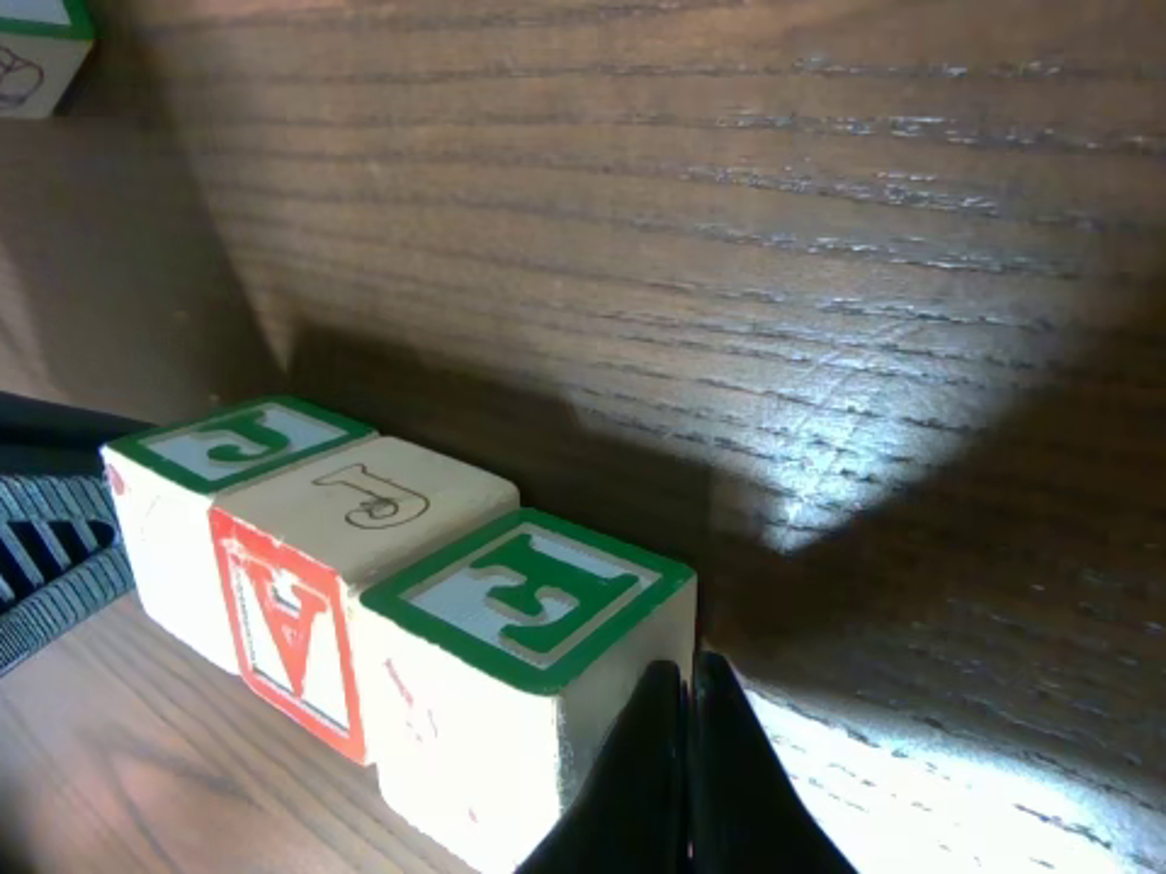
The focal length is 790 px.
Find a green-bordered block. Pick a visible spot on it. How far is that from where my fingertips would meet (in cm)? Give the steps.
Where the fingertips would meet: pixel (666, 723), depth ≈ 9.5 cm
Green-bordered block: pixel (176, 464), depth ≈ 11.3 cm
Ahead = object depth - fingertip depth = 11.3 - 9.5 = 1.8 cm
Right of the fingertips ≈ -7.1 cm
Down from the fingertips ≈ -3.0 cm
Total distance = √(ahead² + right² + down²) = √(1.8² + (-7.1)² + (-3.0)²) = 7.9 cm
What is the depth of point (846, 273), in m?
0.08
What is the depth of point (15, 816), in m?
0.36
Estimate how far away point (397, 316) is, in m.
0.12
